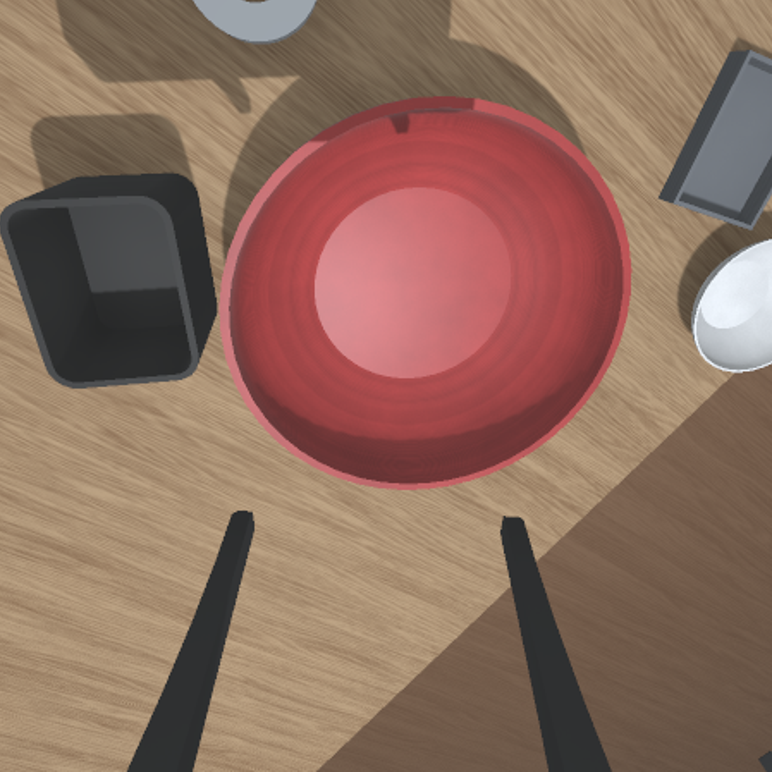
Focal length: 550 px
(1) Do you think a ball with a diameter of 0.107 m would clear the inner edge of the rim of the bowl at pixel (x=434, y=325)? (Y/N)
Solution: Y
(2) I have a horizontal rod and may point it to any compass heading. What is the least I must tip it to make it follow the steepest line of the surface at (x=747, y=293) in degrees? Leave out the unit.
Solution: 0
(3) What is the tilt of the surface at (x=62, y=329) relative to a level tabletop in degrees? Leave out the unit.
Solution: 90
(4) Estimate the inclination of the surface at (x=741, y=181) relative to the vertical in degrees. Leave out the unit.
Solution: 90
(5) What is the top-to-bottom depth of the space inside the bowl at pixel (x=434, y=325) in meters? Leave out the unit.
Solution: 0.056
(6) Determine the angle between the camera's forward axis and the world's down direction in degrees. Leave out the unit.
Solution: 30
